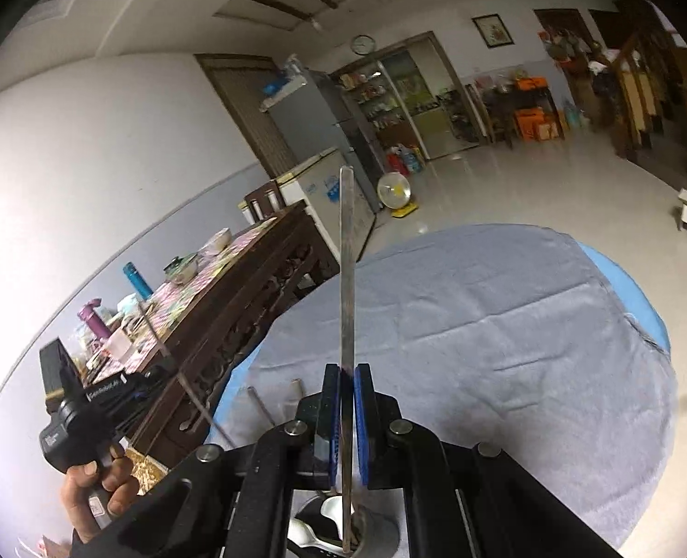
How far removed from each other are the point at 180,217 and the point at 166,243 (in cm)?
23.2

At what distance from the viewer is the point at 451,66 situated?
10.301ft

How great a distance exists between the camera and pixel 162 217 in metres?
1.521

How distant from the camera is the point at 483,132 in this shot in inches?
139.95

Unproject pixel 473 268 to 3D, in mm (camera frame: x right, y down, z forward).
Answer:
(271, -24, 550)

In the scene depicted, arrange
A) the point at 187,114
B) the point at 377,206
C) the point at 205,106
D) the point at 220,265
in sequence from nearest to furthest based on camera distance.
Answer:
the point at 220,265 < the point at 187,114 < the point at 205,106 < the point at 377,206

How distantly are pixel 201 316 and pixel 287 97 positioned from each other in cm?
277.9

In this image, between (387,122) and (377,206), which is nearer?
(377,206)

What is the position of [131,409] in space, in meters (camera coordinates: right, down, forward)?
(-0.234, 0.139, 0.223)

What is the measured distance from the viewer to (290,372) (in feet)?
1.839

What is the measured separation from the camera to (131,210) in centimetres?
132.7

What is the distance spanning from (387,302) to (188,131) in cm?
216.4

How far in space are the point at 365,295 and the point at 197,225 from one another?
1.575 meters

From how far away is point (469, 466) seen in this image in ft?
0.199

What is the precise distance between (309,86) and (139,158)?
72.18 inches

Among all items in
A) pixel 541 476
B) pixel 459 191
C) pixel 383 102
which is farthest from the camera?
pixel 383 102

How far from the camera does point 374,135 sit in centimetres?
373.3

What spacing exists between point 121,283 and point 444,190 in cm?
295.1

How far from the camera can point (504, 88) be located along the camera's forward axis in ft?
8.509

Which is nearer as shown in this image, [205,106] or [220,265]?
[220,265]

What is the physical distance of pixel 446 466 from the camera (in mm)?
58

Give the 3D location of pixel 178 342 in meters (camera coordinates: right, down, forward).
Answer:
(-0.368, 0.136, 0.546)

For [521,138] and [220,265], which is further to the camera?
[521,138]
